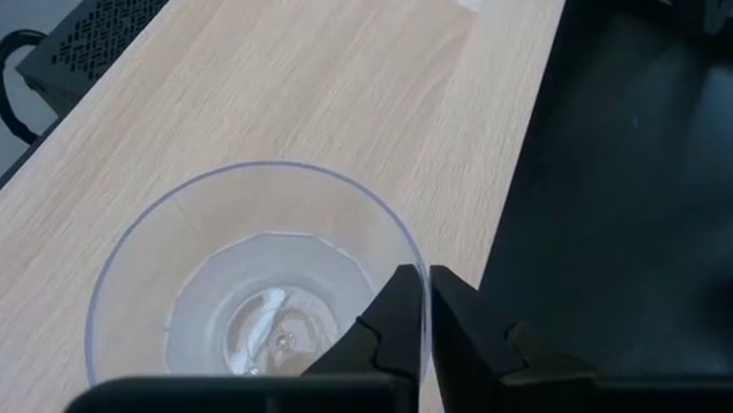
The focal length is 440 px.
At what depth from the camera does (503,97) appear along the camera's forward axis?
213 millimetres

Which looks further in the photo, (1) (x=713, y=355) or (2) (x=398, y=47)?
(1) (x=713, y=355)

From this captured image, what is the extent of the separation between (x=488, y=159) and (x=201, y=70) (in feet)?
0.443

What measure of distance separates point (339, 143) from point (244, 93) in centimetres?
4.8

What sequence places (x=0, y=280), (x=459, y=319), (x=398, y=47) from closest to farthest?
(x=459, y=319), (x=0, y=280), (x=398, y=47)

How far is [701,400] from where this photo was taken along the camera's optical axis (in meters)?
0.034

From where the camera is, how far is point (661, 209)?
1.224 ft

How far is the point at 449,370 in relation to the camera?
0.265 feet

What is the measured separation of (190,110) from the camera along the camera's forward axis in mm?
188

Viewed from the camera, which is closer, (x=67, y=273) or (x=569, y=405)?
(x=569, y=405)

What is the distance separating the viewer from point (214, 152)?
18.3cm

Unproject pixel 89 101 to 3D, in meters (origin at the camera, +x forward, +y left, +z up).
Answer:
(0.183, 0.114, 0.043)

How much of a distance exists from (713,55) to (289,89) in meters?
0.483

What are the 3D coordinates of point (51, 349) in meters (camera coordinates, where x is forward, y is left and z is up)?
(0.152, 0.108, -0.049)

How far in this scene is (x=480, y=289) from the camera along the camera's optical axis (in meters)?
0.329

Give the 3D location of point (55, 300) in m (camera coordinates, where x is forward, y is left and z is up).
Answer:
(0.157, 0.110, -0.033)

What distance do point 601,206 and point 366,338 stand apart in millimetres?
362

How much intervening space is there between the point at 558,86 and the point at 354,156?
11.67 inches

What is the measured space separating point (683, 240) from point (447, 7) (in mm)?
304

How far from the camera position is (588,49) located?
42.3cm

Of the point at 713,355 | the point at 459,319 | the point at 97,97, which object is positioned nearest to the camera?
the point at 459,319

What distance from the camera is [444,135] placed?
0.201 meters

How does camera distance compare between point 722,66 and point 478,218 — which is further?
point 722,66
